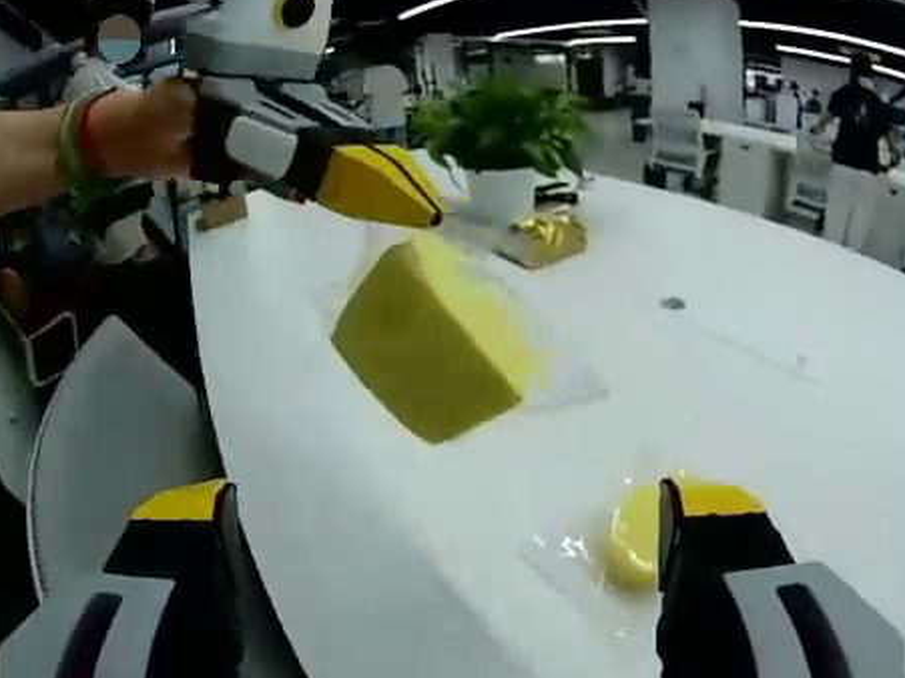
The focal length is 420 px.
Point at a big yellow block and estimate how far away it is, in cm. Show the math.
Pixel: (428, 337)
Edge pixels: (369, 271), (501, 413)
Apparent size = √((501 − 369)² + (413 − 271)²) = 194 px
Actual size ≈ 8.6 cm
Depth = focal length × actual size / apparent size = 420 × 8.6 / 194 = 18.6 cm
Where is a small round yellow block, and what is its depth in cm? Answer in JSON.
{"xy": [633, 534], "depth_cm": 24.2}
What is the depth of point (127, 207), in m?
1.016
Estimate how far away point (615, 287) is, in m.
0.629
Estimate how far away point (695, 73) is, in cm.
407.9
